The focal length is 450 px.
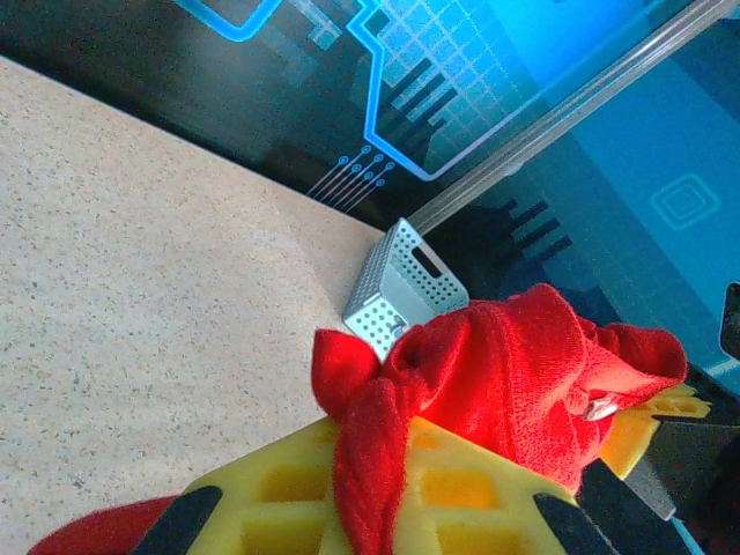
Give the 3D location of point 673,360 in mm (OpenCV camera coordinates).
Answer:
(151, 41, 221)

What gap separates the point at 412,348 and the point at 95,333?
0.349 metres

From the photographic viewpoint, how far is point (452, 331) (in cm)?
10.4

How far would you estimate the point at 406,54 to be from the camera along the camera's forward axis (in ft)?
2.099

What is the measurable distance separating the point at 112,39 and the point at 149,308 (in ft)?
1.013

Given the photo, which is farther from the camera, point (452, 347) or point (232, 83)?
point (232, 83)

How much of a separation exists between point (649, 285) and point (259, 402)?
0.638 meters

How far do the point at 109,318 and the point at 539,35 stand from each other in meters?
0.709

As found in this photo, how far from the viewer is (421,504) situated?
0.061 meters

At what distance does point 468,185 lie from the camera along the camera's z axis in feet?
3.038

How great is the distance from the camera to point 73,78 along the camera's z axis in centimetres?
50.8

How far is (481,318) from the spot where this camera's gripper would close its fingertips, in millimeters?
38

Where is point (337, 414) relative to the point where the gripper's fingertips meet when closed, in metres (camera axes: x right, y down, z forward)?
(-0.007, -0.009, -0.011)

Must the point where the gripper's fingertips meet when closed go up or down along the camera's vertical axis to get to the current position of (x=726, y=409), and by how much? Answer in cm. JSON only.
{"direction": "down", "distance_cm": 3.2}

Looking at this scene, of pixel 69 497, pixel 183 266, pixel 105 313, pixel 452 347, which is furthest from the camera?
pixel 183 266

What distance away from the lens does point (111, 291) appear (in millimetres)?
392

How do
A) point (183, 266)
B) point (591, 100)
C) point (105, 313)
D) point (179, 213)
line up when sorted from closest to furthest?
1. point (105, 313)
2. point (183, 266)
3. point (179, 213)
4. point (591, 100)

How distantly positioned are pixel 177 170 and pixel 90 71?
0.139 meters

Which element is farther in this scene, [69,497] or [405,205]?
[405,205]

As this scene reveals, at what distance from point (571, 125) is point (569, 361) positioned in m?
0.862

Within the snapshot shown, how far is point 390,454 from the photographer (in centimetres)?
6.5

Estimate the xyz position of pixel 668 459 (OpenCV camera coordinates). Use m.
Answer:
(0.142, 0.087, 0.211)

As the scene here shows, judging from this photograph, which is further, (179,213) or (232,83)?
(232,83)

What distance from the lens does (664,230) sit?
2.384ft

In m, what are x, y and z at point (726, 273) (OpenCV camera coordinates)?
(0.534, -0.005, 0.666)

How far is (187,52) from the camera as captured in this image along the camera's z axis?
0.529 metres

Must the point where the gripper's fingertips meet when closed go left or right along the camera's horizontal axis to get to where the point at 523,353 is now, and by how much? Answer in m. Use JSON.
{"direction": "right", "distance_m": 0.036}
